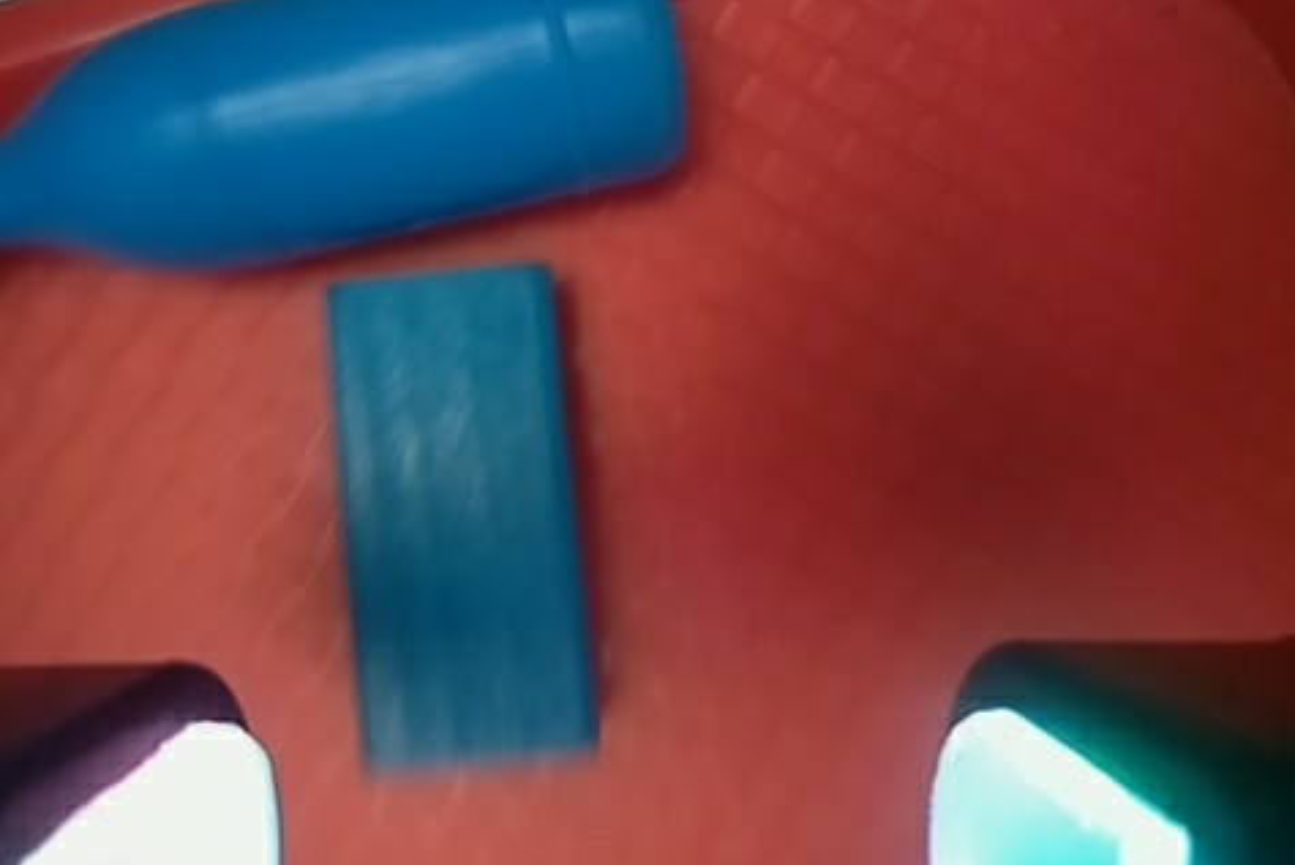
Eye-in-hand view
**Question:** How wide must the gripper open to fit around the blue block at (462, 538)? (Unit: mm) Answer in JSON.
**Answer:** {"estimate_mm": 29}

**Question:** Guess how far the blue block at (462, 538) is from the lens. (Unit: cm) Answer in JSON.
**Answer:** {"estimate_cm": 11.4}

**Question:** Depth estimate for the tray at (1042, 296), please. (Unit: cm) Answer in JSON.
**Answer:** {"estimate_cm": 12.6}

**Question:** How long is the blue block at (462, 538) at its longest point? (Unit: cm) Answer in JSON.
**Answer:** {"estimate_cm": 6.2}

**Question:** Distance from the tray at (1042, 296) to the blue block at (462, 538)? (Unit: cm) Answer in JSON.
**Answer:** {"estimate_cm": 8.8}

